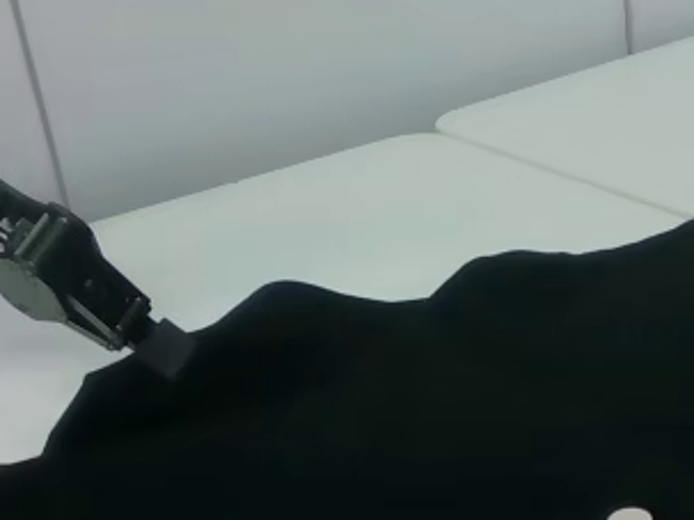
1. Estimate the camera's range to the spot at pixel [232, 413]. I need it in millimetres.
505
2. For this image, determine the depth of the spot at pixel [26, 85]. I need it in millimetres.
788
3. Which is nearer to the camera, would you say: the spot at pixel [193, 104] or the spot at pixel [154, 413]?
spot at pixel [154, 413]
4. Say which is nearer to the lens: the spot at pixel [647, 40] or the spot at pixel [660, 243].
spot at pixel [660, 243]
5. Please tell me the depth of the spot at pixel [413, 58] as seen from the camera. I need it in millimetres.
878
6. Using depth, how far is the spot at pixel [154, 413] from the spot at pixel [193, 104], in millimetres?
348
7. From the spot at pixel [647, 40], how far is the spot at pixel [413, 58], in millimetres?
178
